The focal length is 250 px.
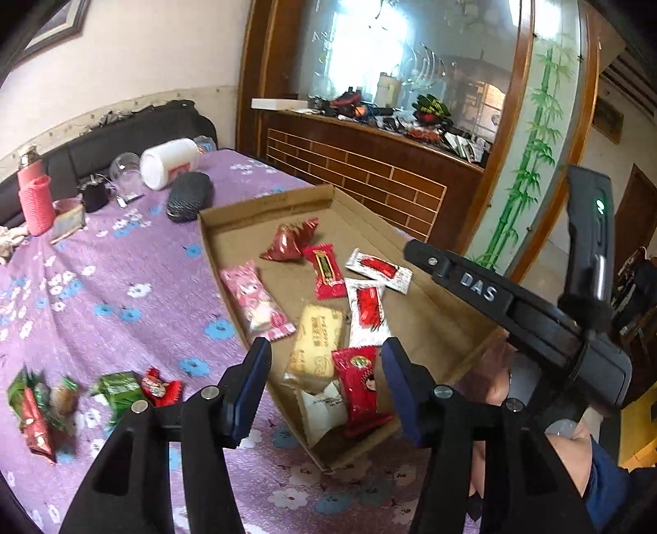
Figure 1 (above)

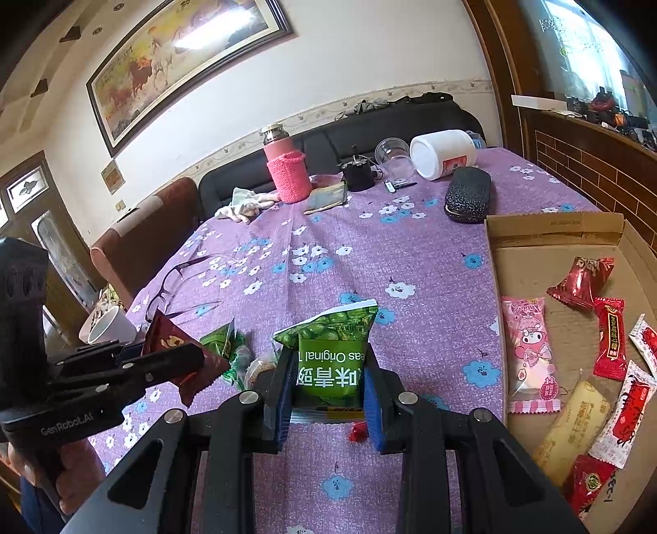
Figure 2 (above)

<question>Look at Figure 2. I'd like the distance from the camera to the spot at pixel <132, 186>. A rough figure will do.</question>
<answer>Around 1723mm</answer>
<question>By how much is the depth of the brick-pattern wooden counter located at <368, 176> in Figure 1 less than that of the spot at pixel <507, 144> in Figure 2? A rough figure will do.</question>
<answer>144mm</answer>
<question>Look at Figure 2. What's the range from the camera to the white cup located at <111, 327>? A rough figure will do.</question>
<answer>Around 276mm</answer>
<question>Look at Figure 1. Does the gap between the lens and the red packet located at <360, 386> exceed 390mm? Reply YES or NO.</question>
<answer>NO</answer>
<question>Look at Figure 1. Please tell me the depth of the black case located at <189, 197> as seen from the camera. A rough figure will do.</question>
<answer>Around 321mm</answer>
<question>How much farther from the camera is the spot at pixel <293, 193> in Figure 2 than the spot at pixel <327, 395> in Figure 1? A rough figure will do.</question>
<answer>379mm</answer>
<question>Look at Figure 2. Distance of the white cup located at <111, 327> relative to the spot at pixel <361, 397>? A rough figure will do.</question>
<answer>Around 381mm</answer>
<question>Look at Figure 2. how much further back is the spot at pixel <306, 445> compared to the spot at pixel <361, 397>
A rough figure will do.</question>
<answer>Around 52mm</answer>
